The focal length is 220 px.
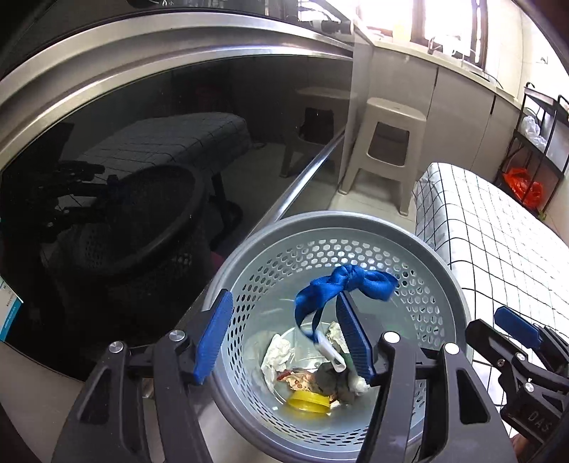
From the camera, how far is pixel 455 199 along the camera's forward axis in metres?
0.32

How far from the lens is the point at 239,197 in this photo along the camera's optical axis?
28.4 cm

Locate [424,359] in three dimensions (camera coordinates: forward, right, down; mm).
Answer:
(62, 54, 47)

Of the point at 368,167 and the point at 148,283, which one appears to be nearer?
the point at 148,283

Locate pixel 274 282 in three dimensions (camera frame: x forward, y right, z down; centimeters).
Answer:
(28.4, -1.3, 5.8)

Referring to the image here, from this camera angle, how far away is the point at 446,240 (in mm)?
273

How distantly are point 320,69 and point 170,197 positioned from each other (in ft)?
1.25

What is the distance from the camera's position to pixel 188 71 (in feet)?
0.42

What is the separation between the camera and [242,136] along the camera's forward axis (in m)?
0.23

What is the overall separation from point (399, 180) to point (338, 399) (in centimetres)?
88.9

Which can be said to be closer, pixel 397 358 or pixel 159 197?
pixel 397 358

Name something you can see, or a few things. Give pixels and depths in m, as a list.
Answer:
- blue ribbon (341, 285): 0.116 m

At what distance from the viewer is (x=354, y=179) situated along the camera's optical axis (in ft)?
3.26

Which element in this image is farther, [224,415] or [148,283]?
[148,283]

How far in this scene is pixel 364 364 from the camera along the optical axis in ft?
0.22

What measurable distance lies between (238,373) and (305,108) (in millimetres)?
414

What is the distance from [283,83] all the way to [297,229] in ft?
0.70

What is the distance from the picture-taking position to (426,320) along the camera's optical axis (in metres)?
0.21
